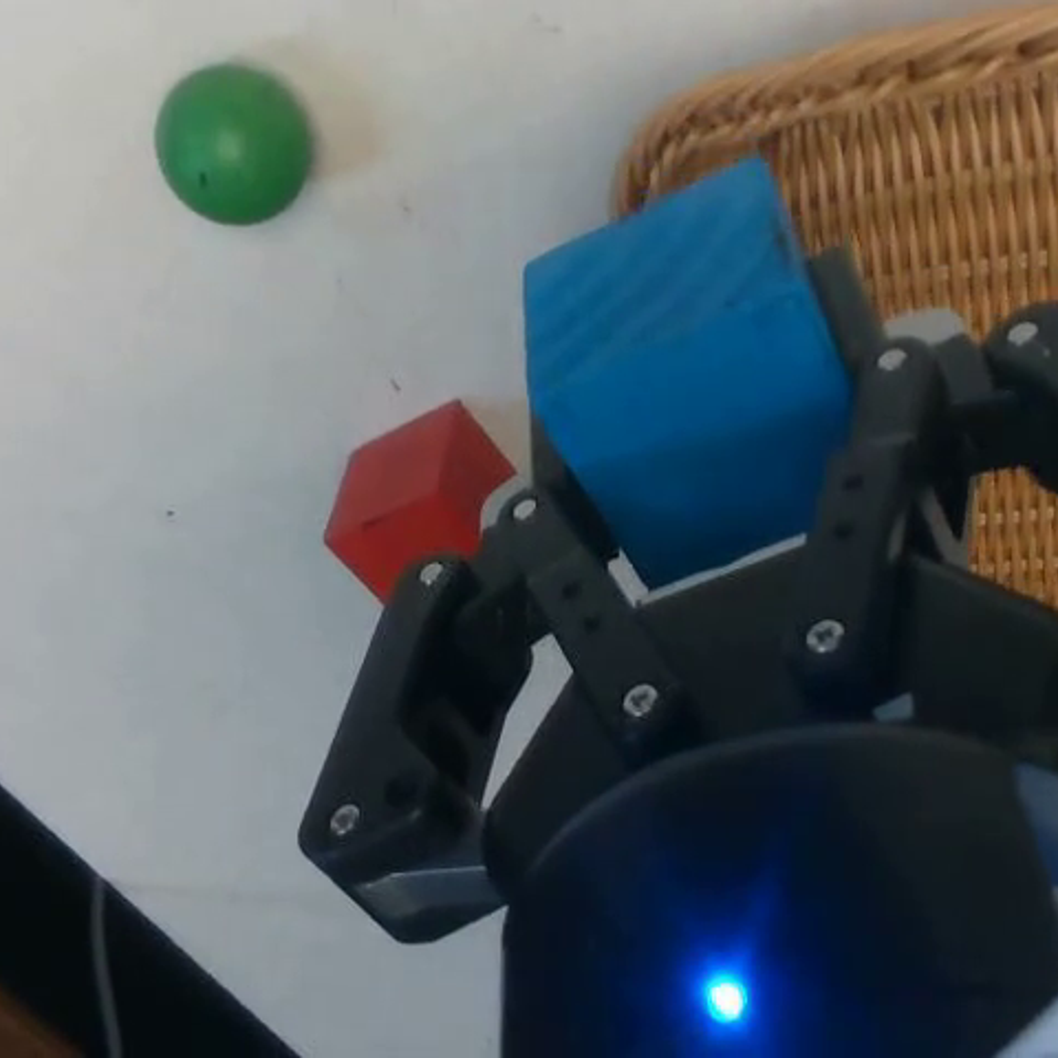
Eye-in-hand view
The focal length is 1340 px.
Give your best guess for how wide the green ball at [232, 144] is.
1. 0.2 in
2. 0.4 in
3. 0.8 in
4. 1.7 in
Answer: 4
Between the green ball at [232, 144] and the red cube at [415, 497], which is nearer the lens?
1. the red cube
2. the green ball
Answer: 2
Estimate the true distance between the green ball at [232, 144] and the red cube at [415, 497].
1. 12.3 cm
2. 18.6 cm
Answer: 1
